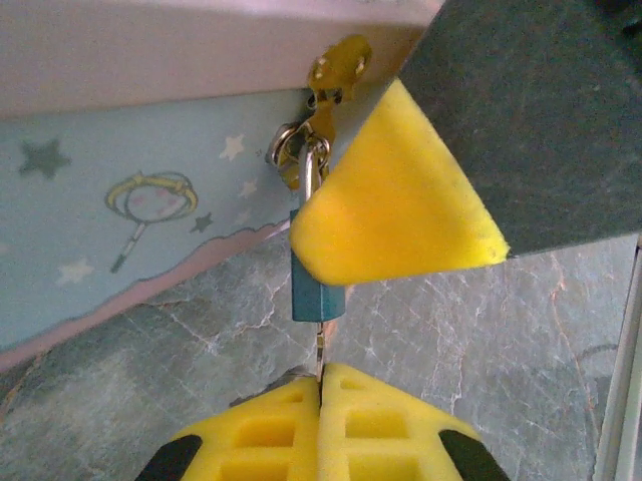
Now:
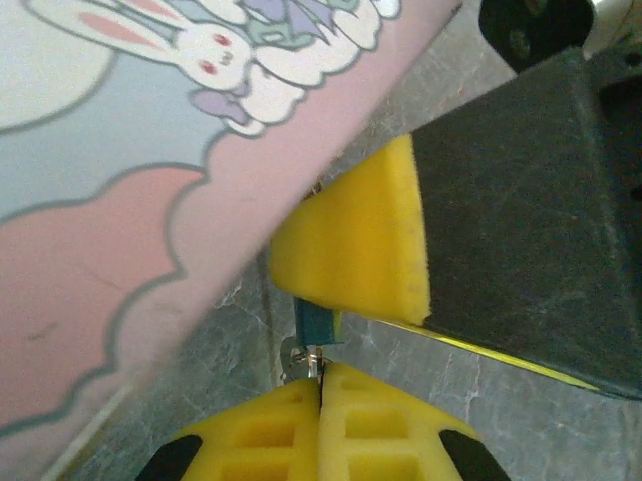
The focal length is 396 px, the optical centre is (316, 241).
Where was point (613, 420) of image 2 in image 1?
[580, 420]
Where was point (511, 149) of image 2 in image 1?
moved
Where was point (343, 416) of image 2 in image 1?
moved
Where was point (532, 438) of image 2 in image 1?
[507, 433]
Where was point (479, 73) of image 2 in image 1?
hidden
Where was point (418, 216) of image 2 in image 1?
moved
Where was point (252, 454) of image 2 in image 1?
moved
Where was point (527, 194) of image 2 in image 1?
moved
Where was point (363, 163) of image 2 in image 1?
moved
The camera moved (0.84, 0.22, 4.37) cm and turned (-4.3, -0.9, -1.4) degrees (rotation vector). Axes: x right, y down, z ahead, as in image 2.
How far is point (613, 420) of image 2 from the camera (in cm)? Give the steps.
Match in image 1: (580, 420)
Lens distortion: small
With the camera's turn undone = (580, 420) rotated by (4.3, 0.9, 1.4) degrees = (577, 393)
Parallax in x = 577 - 613 = -36 px
Pixels from centre = 577 - 316 = 261 px
Depth = (focal length * move right - pixels from centre * move ahead) / parallax = (396 * 0.84 - 261 * 4.37) / (-36) = (332.64 - 1140.57) / (-36) = -807.93 / (-36) = 22.4 cm
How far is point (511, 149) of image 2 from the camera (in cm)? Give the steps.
Match in image 1: it moved, so can't triangulate
Depth: about 5.9 cm
